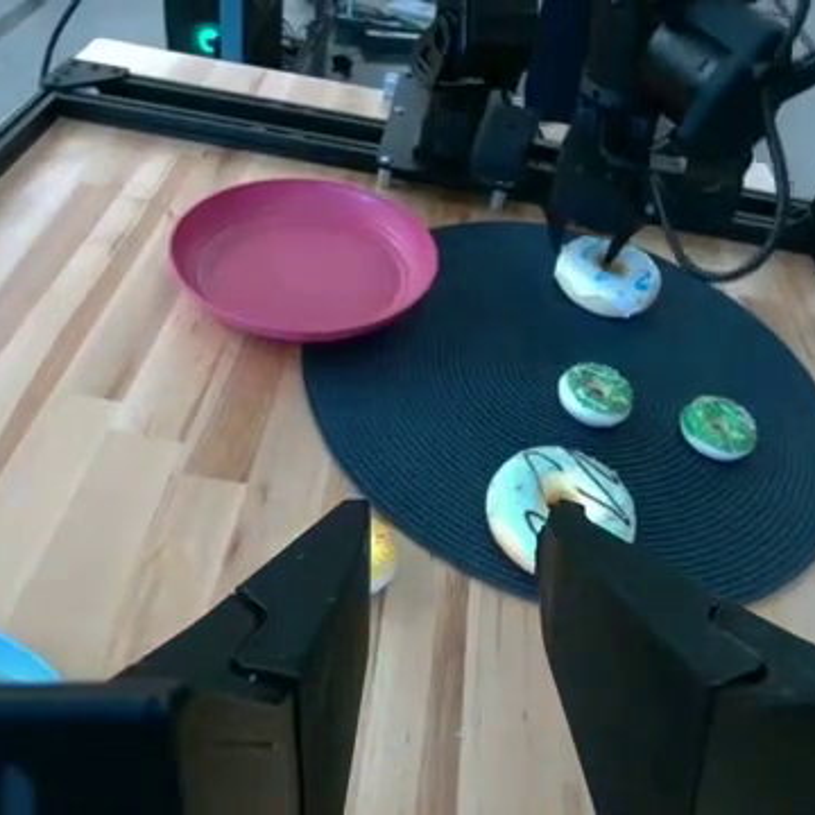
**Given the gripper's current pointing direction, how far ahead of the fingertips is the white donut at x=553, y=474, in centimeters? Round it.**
Looks like 28 cm.

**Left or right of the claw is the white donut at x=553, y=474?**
The white donut at x=553, y=474? right.

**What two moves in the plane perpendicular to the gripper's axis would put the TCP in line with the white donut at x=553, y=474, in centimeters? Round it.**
Shift 8 cm right and 12 cm down.

